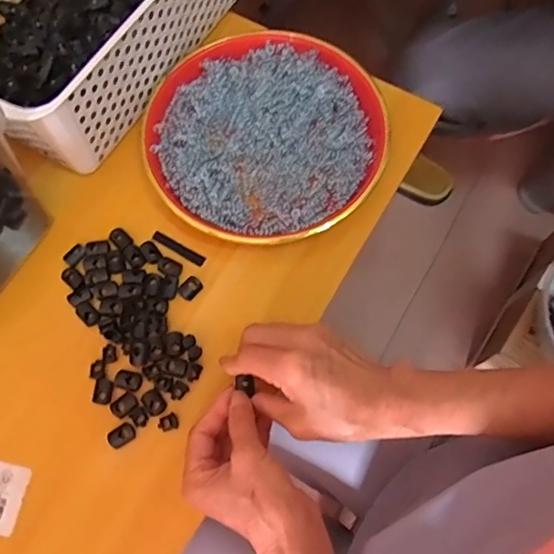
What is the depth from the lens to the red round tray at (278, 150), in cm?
48.3
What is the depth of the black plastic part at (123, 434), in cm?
40.7
